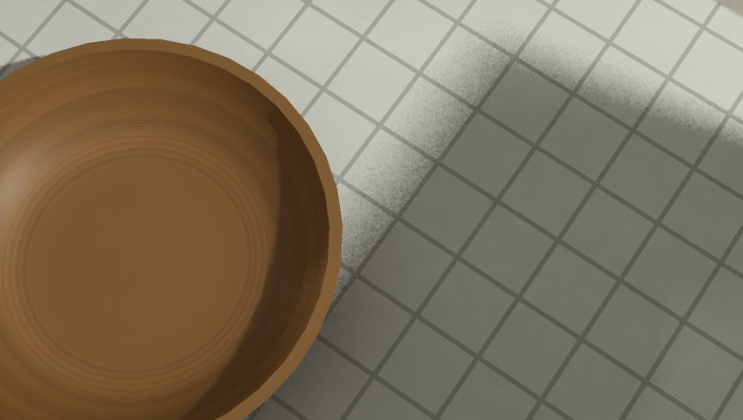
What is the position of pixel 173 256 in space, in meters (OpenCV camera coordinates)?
(-0.048, 0.011, 0.280)

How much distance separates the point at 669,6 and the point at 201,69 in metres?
0.12

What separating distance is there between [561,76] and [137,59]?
10.7 cm

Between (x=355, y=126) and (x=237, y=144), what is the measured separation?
31 mm

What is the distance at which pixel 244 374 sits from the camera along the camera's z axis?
26.2cm

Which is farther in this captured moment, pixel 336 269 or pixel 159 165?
pixel 159 165

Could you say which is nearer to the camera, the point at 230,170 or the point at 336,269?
the point at 336,269

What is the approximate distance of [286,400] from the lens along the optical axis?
0.27 meters

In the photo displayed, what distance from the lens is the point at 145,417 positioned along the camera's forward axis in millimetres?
261

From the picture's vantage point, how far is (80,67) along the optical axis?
27.9 cm

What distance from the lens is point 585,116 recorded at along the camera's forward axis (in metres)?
0.29

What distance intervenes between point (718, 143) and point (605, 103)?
3.0 centimetres

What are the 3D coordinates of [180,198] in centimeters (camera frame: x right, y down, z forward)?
(-4.7, -0.3, 28.5)

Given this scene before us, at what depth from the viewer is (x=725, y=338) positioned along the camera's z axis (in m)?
0.28

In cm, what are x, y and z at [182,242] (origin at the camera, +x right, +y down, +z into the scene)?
(-4.6, 0.8, 28.1)

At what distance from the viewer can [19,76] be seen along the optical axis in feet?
0.90

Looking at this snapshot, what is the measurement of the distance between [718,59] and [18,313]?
0.611 feet

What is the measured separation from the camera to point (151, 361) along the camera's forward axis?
0.27m

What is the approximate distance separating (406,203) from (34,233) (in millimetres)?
91

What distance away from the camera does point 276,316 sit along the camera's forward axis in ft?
0.88
